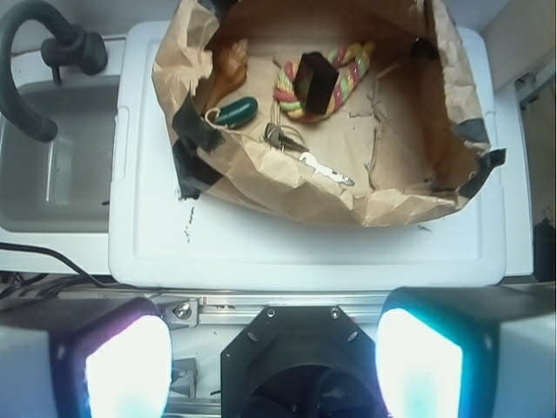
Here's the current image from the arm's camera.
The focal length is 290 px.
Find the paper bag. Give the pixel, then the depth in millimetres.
(261, 166), 193 mm

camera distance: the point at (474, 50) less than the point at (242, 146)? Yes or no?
No.

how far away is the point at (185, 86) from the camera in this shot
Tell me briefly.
Roughly 198 mm from the viewpoint.

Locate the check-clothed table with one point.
I don't see any check-clothed table in this image.

